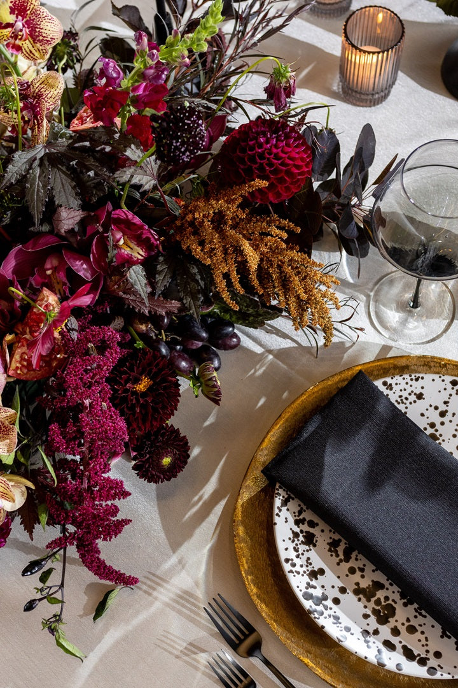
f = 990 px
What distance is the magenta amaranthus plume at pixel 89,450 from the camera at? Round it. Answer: 71 centimeters
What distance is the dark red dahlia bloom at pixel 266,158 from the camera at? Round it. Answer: 75 centimeters
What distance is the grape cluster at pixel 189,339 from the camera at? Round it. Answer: 85 centimeters
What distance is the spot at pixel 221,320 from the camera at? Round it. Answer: 87 centimeters
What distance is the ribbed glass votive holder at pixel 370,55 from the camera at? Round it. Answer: 93 centimeters
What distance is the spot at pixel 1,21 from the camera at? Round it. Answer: 67 centimeters
